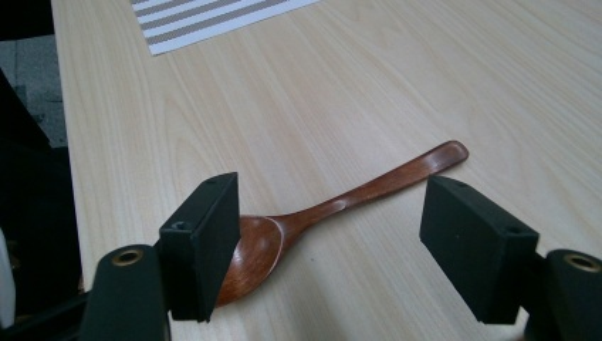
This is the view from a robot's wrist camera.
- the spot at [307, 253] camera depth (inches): 6.2
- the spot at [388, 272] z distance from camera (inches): 6.0
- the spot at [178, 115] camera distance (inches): 8.3
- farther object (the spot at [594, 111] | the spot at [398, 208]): spot at [594, 111]
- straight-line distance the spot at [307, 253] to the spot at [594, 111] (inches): 8.2
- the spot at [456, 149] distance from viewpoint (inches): 7.1
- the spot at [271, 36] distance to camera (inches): 9.9
